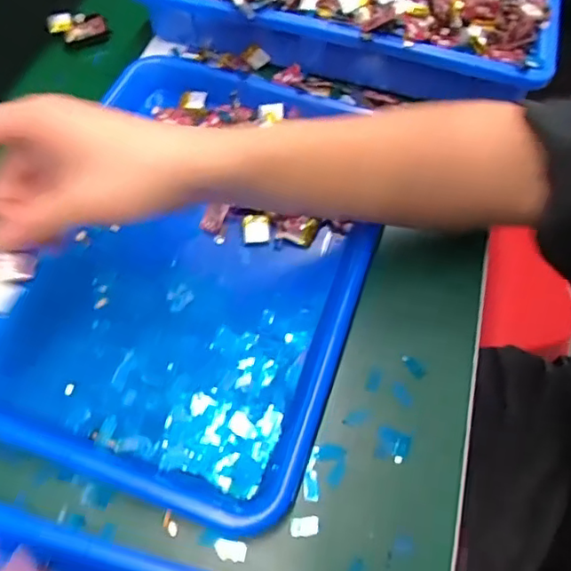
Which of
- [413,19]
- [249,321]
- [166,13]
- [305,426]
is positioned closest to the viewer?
[305,426]

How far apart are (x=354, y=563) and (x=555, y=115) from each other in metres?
0.288

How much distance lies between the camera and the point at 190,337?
0.393 m

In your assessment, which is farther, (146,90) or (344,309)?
(146,90)

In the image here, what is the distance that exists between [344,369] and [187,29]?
1.121ft

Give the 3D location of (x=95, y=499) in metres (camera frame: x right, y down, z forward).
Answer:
(-0.112, 0.125, 0.348)

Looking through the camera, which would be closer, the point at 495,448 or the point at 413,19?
the point at 413,19

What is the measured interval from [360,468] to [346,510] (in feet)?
0.084

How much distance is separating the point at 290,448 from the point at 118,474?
100 millimetres

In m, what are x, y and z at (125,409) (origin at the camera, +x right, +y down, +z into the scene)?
(-0.100, 0.077, 0.364)

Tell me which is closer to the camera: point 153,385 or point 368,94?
point 153,385

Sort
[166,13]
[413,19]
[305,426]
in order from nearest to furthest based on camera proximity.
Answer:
[305,426] < [413,19] < [166,13]

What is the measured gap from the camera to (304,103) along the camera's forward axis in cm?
46.8

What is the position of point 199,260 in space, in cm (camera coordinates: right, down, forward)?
(-6.4, -1.9, 42.0)

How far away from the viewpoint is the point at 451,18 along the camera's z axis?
18.11 inches

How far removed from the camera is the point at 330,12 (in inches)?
18.40

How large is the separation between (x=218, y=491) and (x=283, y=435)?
5.0cm

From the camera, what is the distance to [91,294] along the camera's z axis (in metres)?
0.404

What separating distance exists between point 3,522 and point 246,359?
0.531 feet

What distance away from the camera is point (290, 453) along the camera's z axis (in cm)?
35.3

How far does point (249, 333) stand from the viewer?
0.395m

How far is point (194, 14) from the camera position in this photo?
1.601 feet

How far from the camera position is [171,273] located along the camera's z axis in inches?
16.29
